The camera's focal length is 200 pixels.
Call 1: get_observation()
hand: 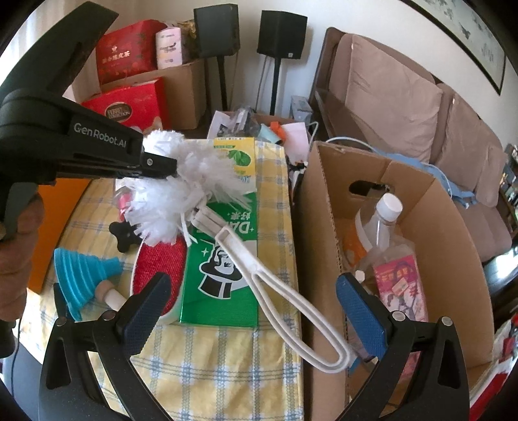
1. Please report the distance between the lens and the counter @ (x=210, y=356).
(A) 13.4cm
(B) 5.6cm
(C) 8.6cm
A
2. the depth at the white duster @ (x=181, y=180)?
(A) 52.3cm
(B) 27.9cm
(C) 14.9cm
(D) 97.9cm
C
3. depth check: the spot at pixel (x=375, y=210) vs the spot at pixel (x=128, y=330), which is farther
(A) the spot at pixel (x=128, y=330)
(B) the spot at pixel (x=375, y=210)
B
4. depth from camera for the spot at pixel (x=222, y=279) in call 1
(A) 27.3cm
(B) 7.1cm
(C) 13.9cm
C
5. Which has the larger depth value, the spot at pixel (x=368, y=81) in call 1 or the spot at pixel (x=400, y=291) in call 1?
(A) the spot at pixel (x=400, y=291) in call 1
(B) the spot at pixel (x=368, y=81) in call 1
B
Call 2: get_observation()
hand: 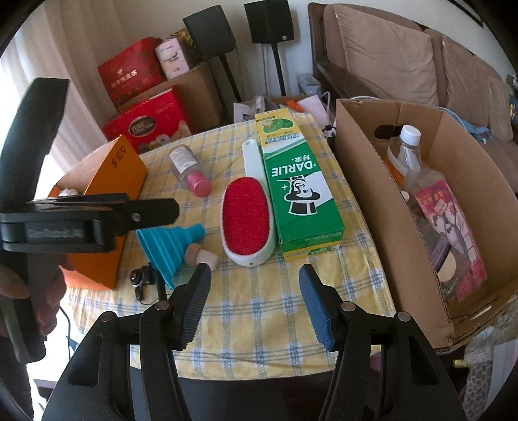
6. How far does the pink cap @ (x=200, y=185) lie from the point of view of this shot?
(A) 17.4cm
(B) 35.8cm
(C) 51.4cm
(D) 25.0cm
D
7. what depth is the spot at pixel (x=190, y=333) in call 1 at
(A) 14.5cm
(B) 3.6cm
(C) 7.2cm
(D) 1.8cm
A
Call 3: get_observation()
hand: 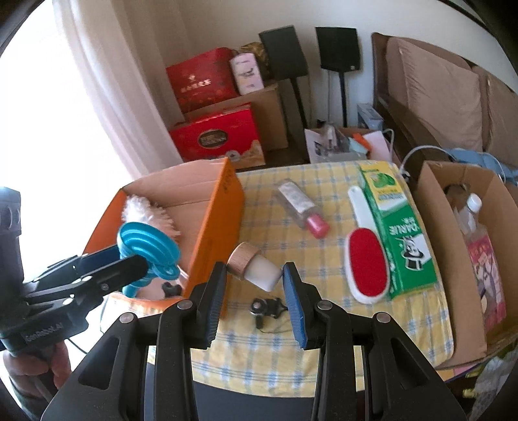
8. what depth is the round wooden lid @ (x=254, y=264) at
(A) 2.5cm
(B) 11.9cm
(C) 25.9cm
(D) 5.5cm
B
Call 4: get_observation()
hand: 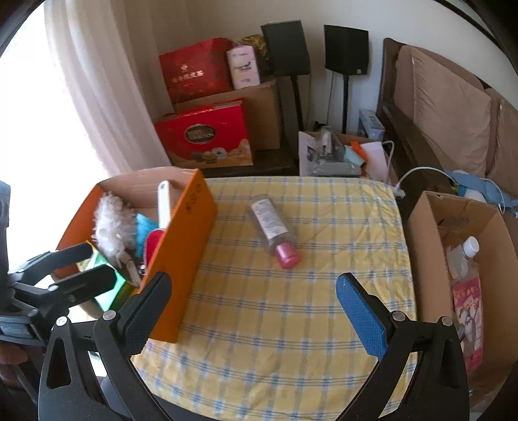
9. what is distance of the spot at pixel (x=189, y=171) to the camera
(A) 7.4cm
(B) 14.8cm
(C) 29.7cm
C
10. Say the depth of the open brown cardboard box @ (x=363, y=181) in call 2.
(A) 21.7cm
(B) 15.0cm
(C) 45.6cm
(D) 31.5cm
A
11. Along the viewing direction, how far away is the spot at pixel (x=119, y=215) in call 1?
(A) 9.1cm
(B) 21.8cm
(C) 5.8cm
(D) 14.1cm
B
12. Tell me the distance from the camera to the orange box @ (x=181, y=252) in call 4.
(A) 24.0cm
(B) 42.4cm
A
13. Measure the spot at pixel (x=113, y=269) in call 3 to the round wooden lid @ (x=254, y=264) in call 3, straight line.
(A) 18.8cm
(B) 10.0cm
B
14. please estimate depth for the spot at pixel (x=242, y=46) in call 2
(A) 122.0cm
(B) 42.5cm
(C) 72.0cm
C
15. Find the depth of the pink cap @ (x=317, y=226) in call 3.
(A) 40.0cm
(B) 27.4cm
B
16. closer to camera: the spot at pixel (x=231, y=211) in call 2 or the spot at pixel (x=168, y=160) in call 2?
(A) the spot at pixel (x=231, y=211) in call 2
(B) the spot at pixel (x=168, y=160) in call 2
A
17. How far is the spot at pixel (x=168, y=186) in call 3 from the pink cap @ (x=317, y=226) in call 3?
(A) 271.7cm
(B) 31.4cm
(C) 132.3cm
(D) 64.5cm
B
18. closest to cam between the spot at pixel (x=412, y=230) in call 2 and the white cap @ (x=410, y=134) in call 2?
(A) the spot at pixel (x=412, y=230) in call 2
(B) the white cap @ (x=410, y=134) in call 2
A
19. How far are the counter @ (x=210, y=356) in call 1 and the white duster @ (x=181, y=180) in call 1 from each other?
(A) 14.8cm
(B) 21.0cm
A
